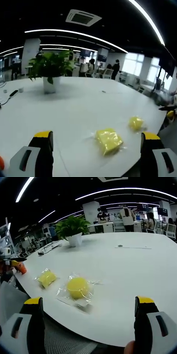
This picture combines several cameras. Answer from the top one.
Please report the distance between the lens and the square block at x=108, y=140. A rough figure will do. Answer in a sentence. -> Seen from the camera, the square block at x=108, y=140 lies at a depth of 21 centimetres.
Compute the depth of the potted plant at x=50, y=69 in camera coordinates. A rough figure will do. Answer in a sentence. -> The depth of the potted plant at x=50, y=69 is 46 centimetres.
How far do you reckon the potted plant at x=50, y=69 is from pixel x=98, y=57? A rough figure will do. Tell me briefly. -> Straight-line distance, the potted plant at x=50, y=69 to pixel x=98, y=57: 369 centimetres.
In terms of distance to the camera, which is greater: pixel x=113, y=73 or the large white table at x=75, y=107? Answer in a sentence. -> Comparing the large white table at x=75, y=107 and pixel x=113, y=73, the more distant object is pixel x=113, y=73.
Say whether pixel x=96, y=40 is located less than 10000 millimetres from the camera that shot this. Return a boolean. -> true
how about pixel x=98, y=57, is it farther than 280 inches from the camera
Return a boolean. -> false
